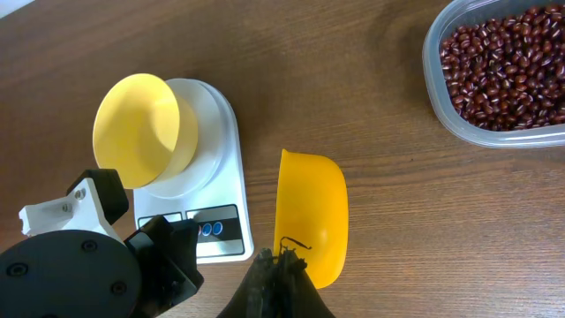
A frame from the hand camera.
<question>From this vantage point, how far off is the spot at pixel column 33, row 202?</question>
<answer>466 mm</answer>
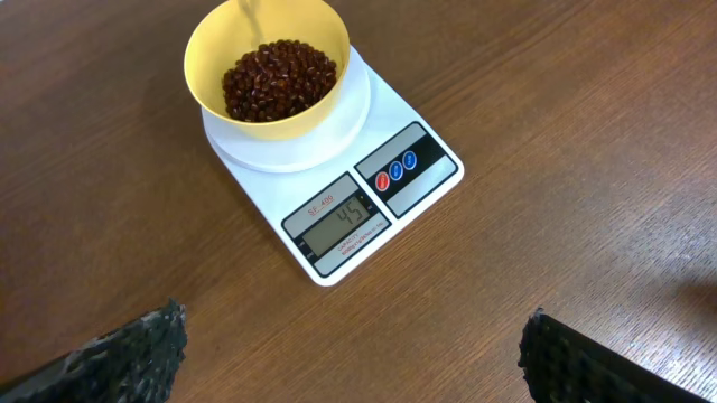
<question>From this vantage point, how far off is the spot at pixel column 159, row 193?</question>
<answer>320 mm</answer>
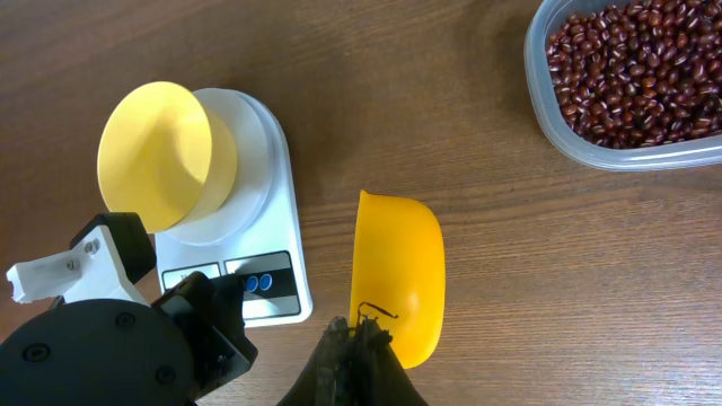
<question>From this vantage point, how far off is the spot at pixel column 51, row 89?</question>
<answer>466 mm</answer>
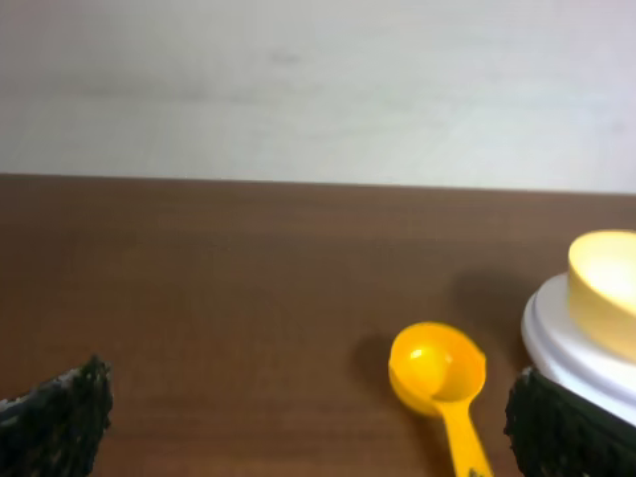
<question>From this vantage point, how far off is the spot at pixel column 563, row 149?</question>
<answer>599 mm</answer>
